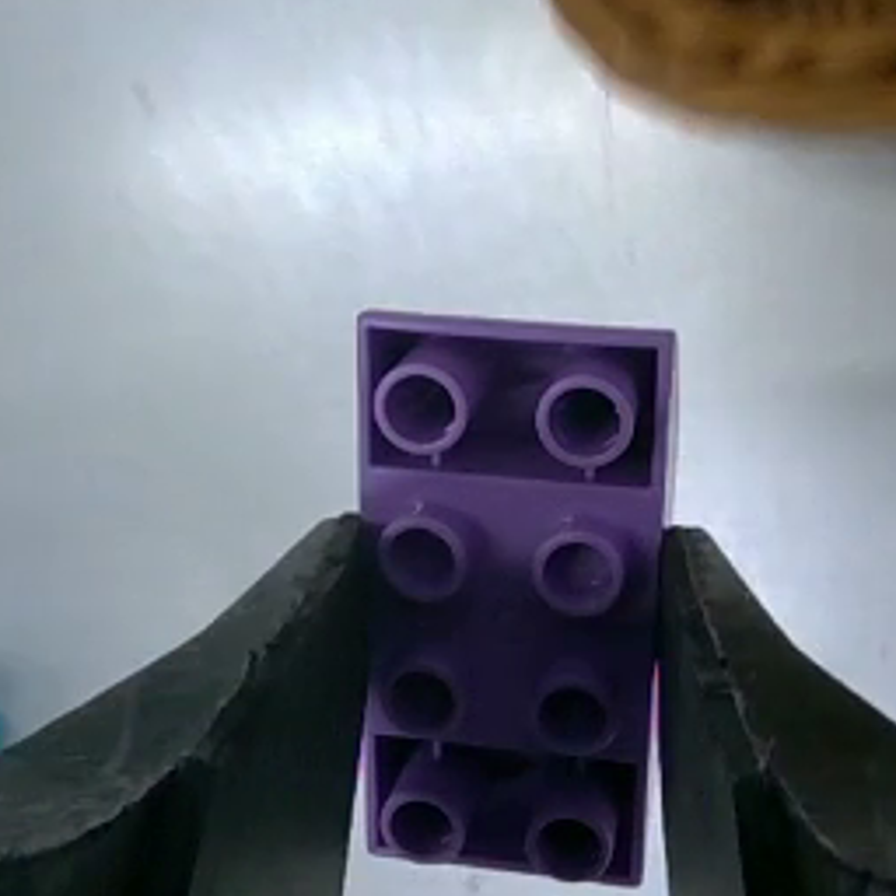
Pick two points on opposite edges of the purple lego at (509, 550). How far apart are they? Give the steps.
Physical size ~ 5.8 cm
Edges: (497, 865), (519, 322)
Apparent size = sqrt((519 - 497)**2 + (865 - 322)**2) = 543 px
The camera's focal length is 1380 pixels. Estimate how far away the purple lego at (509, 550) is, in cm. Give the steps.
Distance = focal length * physical size / apparent size = 1380 * 5.8 / 543 = 14.7 cm
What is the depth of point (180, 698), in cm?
9.5
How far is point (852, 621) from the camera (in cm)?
25.8
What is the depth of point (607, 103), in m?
0.26
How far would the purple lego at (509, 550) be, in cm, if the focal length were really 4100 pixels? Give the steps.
Distance = focal length * physical size / apparent size = 4100 * 5.8 / 543 = 43.8 cm
